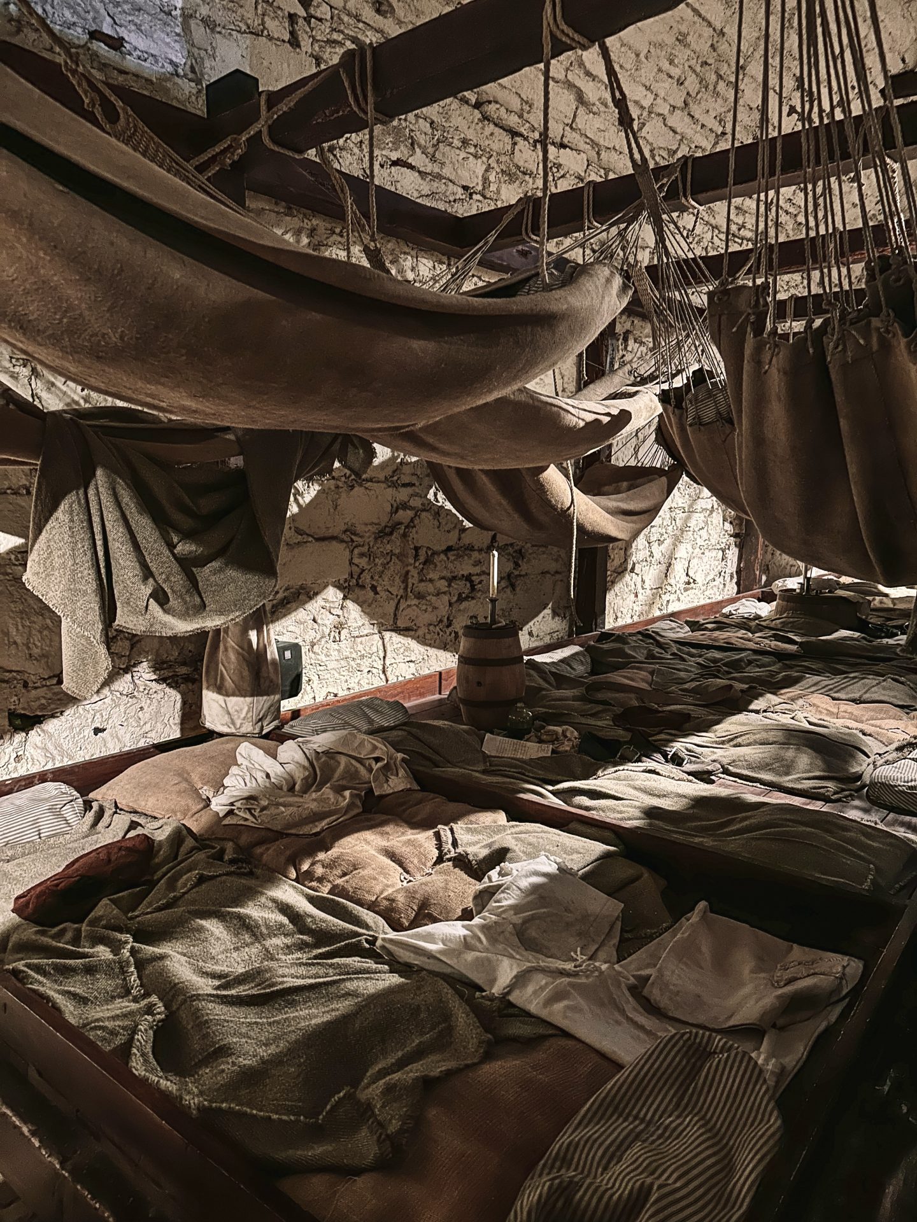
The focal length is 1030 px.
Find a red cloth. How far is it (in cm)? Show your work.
Location: (86, 883)
Endpoints: (21, 916), (153, 846)
Span in the image = √((153 − 21)² + (916 − 846)²) = 149 px
Real span ≈ 28.5 cm
Depth = focal length × real span ÷ span in the image = 1030 × 28.5 ÷ 149 = 197.0 cm
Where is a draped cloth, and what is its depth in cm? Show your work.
Location: (156, 536)
Endpoints: (30, 588), (340, 451)
Span in the image = √((340 − 30)² + (588 − 451)²) = 339 px
Real span ≈ 73.7 cm
Depth = focal length × real span ÷ span in the image = 1030 × 73.7 ÷ 339 = 223.9 cm
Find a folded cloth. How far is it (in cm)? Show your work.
Location: (646, 989)
Endpoints: (382, 937), (837, 1011)
Span in the image = √((837 − 382)² + (1011 − 937)²) = 461 px
Real span ≈ 78.2 cm
Depth = focal length × real span ÷ span in the image = 1030 × 78.2 ÷ 461 = 174.7 cm
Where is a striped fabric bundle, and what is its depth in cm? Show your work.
Location: (351, 718)
Endpoints: (284, 727), (406, 710)
Span in the image = √((406 − 284)² + (727 − 710)²) = 123 px
Real span ≈ 33.9 cm
Depth = focal length × real span ÷ span in the image = 1030 × 33.9 ÷ 123 = 283.9 cm
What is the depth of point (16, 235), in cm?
117.7
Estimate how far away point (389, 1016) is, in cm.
166.4
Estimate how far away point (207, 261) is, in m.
1.283
